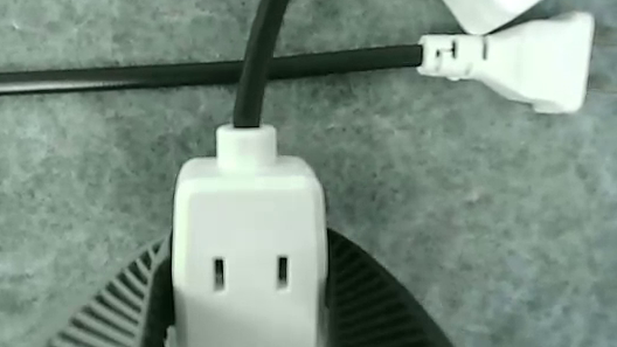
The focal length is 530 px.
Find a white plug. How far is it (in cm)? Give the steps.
Location: (533, 62)
Opposite edges: (423, 63), (589, 63)
Size in pixels = 589 - 423 = 166 px
Real size ≈ 3.8 cm
Distance = focal length × real size / size in pixels = 530 × 3.8 / 166 = 12.1 cm
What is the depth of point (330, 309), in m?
0.10
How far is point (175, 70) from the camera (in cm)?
12.4
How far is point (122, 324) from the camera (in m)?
0.09
